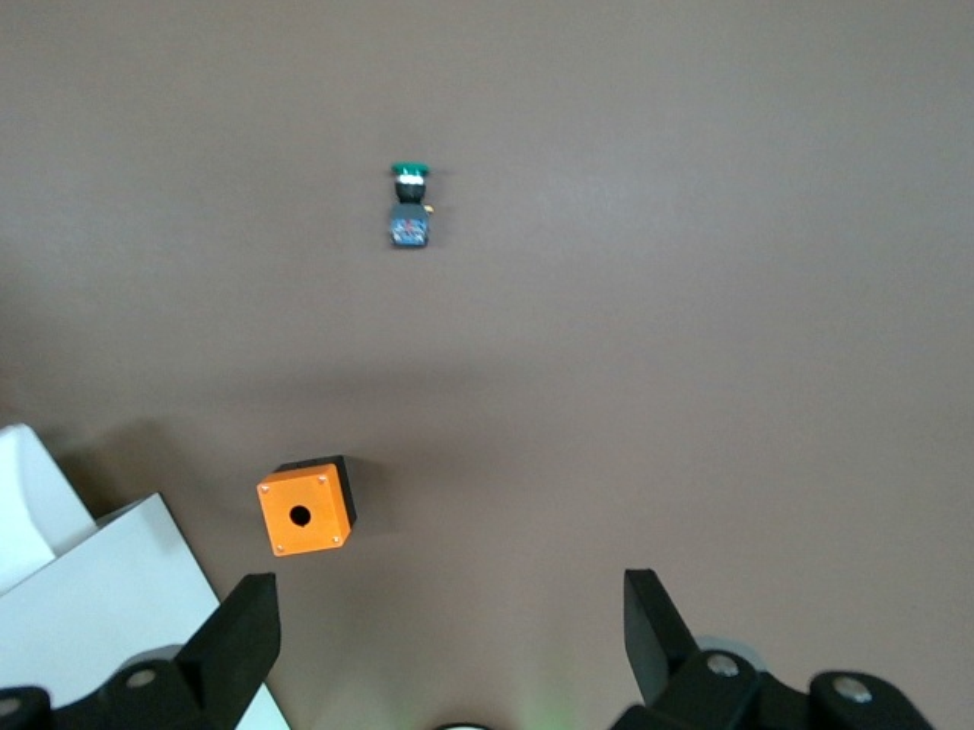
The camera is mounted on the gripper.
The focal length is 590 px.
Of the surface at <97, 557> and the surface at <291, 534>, the surface at <291, 534> is lower.
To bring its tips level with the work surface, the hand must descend 46 cm.
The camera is 61 cm above the work surface.
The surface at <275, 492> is 6 cm above the work surface.
